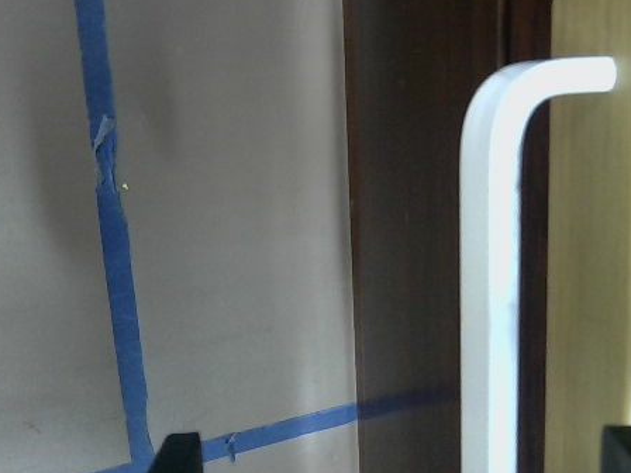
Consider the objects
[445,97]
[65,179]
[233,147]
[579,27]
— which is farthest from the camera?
[233,147]

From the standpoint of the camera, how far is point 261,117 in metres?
0.275

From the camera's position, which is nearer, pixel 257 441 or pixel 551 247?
pixel 551 247

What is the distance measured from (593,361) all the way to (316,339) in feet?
0.548

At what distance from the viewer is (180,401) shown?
0.287 meters

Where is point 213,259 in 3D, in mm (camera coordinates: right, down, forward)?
(-43, 10, 280)

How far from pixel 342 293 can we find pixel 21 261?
135 millimetres

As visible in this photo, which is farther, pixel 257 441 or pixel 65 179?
pixel 257 441

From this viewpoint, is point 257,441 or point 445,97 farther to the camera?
point 257,441

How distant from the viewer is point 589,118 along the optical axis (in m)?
0.143

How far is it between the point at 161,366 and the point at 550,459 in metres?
0.168

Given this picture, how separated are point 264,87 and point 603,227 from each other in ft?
0.549

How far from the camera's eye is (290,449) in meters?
0.310

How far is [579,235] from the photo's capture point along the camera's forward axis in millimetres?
150

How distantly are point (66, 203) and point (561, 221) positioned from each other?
18.5cm

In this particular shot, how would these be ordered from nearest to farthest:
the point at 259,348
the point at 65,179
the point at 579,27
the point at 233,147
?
the point at 579,27 → the point at 65,179 → the point at 233,147 → the point at 259,348

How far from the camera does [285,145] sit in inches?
11.07

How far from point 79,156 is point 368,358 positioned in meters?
0.150

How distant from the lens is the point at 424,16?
21.1 cm

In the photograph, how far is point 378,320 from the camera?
0.282 m

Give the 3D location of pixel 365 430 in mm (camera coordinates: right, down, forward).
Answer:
(24, 92, 313)

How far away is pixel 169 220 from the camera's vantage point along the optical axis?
0.887ft

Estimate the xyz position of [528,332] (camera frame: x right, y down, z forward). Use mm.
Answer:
(55, 25, 168)
